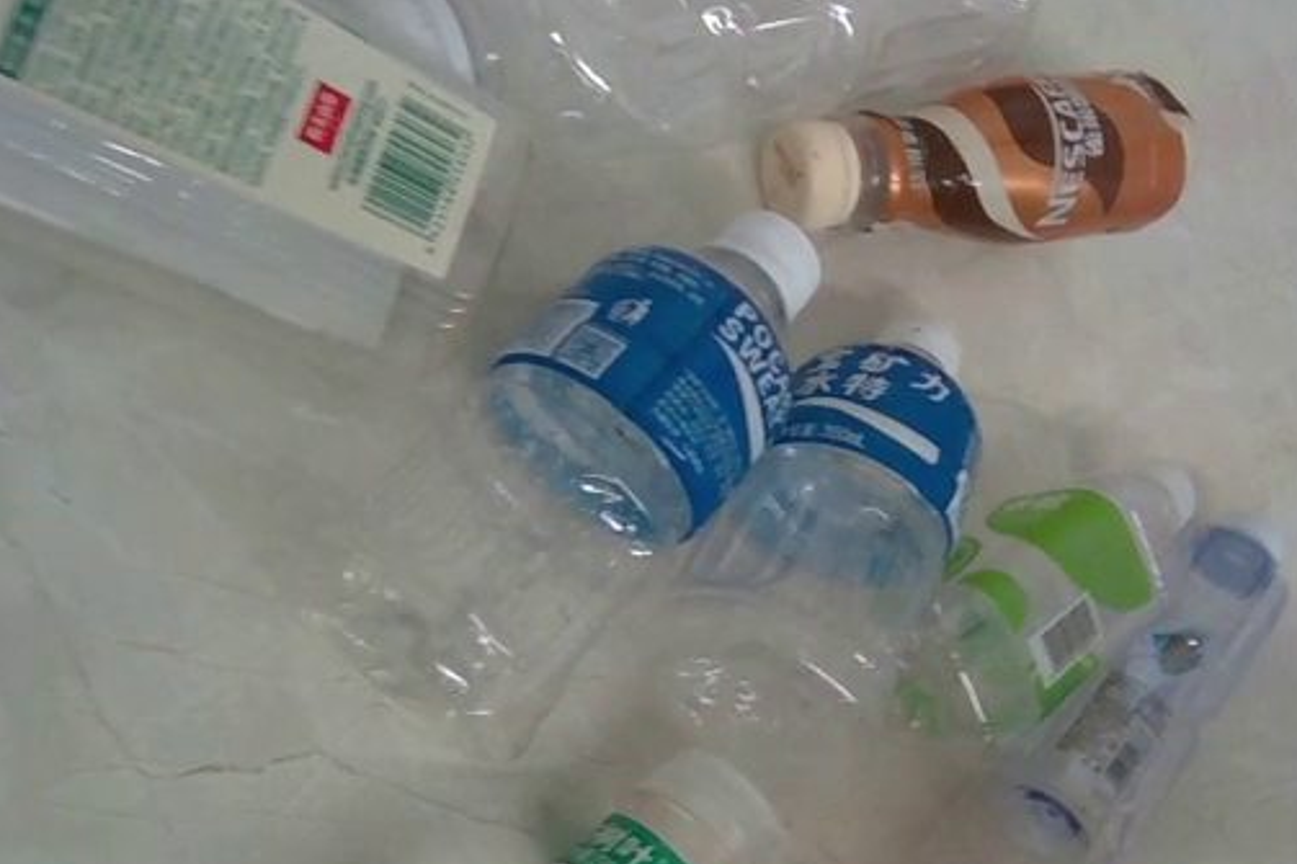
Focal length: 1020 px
Prompt: Setting something down next to the orange-capped bottle located at (1032, 158) but not between the bottle cap located at (808, 158) and the orange-capped bottle located at (1032, 158), which side of the orange-capped bottle located at (1032, 158) should it go, right or left? Answer in JSON.
Response: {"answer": "right"}

Prompt: Which side of the orange-capped bottle located at (1032, 158), right or left in the camera view, faces away from the bottle cap located at (808, 158)? Answer in JSON.
Response: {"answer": "right"}

Prompt: With image rows numbered from the top starting at zero, is the row number of the white-capped bottle located at (785, 622) smaller than that of the bottle cap located at (808, 158)? Answer in JSON.
Response: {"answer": "no"}

